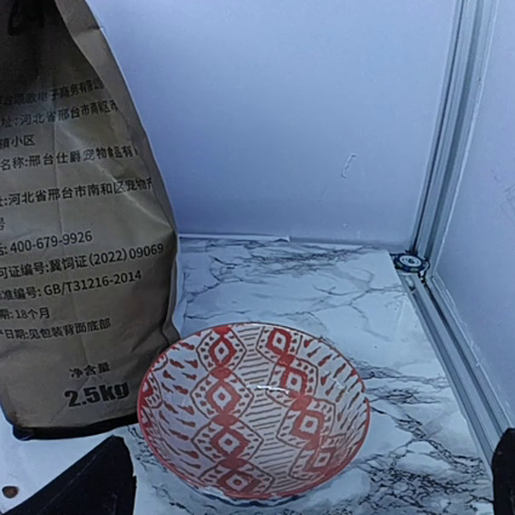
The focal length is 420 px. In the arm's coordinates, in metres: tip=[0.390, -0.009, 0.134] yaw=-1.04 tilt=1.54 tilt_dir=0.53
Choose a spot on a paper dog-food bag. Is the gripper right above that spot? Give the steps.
Paper dog-food bag: pixel (57, 244)
Where the gripper would land: below the picture
Offset right in the picture: about -0.118 m
Offset up in the picture: about 0.093 m
Picture right, in the arm's axes = (cos(yaw), sin(yaw)) = (cos(-1.04), sin(-1.04)) = (0.506, -0.862)
Picture up, in the arm's axes = (-sin(yaw), cos(yaw)) = (0.862, 0.506)
Move = offset right * picture right + offset up * picture up = -0.118 * (0.506, -0.862) + 0.093 * (0.862, 0.506) = (0.020, 0.149) m
New position = tip + move = (0.390, -0.009) + (0.020, 0.149) = (0.410, 0.140) m
Length of the move = sqrt(0.020^2 + 0.149^2) = 0.150 m
Lined up (within 0.02 m)? 0.150 >= 0.02, so no
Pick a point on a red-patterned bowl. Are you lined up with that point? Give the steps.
Red-patterned bowl: pixel (256, 413)
Where the gripper would land: below the picture
Offset right in the picture: about -0.023 m
Offset up in the picture: about 0.112 m
Picture right, in the arm's axes = (cos(yaw), sin(yaw)) = (cos(-1.04), sin(-1.04)) = (0.506, -0.862)
Picture up, in the arm's axes = (-sin(yaw), cos(yaw)) = (0.862, 0.506)
Move = offset right * picture right + offset up * picture up = -0.023 * (0.506, -0.862) + 0.112 * (0.862, 0.506) = (0.085, 0.076) m
New position = tip + move = (0.390, -0.009) + (0.085, 0.076) = (0.475, 0.067) m
Length of the move = sqrt(0.085^2 + 0.076^2) = 0.114 m
Lined up (within 0.02 m)? 0.114 >= 0.02, so no
